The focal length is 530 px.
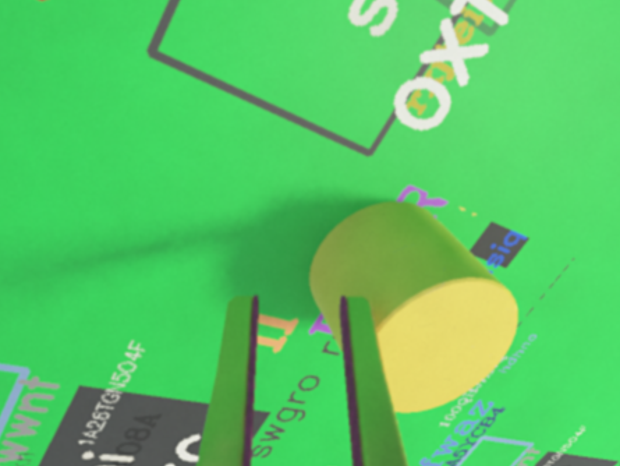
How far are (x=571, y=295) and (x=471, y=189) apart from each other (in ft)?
0.235

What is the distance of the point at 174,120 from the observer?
11.0 centimetres

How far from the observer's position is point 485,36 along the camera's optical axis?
0.404ft

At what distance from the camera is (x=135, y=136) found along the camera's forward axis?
10.9 cm

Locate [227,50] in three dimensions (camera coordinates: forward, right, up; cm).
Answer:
(10.5, -1.7, 3.7)

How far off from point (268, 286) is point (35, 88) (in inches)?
2.94

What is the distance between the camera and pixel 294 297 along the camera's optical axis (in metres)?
0.149

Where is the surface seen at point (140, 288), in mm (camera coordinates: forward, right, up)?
(130, -42, -13)

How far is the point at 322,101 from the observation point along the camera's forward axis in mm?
119

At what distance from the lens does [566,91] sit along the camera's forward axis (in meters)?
0.140

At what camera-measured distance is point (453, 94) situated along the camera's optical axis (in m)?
0.129

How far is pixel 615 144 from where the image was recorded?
0.515ft

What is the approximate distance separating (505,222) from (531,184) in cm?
1.3

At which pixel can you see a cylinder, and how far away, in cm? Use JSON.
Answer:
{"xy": [417, 300], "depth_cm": 11.3}
